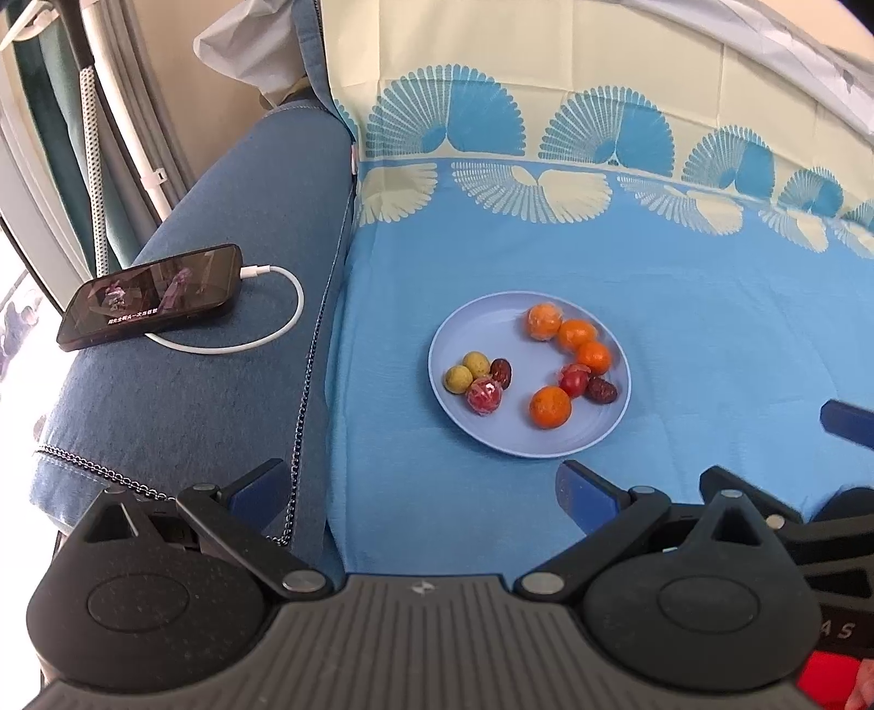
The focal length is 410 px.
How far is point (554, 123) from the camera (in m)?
0.575
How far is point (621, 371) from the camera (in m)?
0.371
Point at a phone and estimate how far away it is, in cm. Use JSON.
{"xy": [171, 291], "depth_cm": 25.0}
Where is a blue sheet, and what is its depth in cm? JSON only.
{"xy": [738, 331], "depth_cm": 41.5}
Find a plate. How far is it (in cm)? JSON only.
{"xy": [490, 324], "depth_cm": 43.0}
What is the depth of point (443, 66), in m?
0.515
